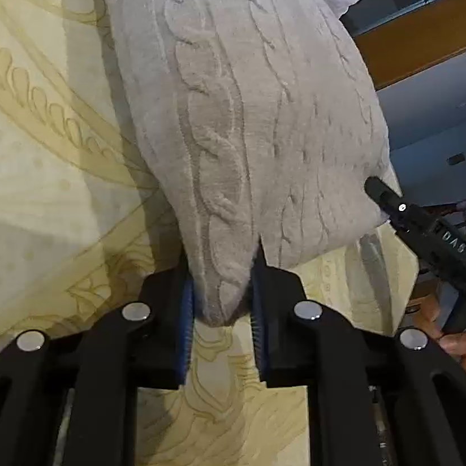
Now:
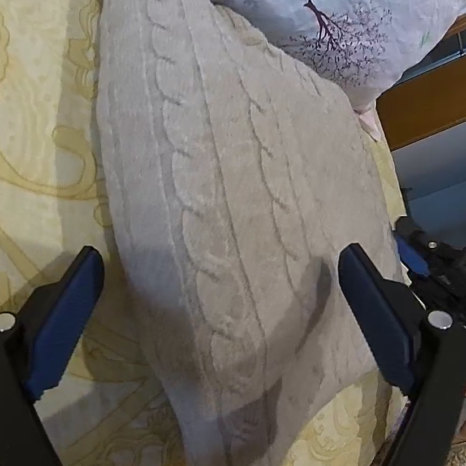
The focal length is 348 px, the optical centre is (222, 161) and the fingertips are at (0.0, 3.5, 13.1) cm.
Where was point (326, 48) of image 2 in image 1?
out of view
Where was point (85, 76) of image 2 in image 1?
out of view
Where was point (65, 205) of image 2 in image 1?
[80, 26]
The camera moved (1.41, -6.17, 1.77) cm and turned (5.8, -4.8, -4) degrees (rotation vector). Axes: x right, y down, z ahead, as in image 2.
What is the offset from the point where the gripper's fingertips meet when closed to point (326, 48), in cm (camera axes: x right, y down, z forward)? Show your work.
Match in image 1: out of view, so can't triangulate
Estimated depth ~ 27.8 cm
Right of the camera ~ 8.9 cm
Down from the camera ~ -9.7 cm
Offset = (right, down, depth) - fingertips = (8.9, -9.7, 27.8) - (0.0, 3.5, 13.1) = (8.9, -13.2, 14.7) cm
Is that point where the fingertips would close? no
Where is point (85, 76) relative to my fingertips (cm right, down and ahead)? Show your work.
Match in image 1: out of view, so can't triangulate
Estimated depth ~ 14.3 cm
Right of the camera ~ -6.1 cm
Down from the camera ~ -3.8 cm
Offset = (right, down, depth) - fingertips = (-6.1, -3.8, 14.3) - (0.0, 3.5, 13.1) = (-6.1, -7.3, 1.2) cm
Is that point where the fingertips would close? no
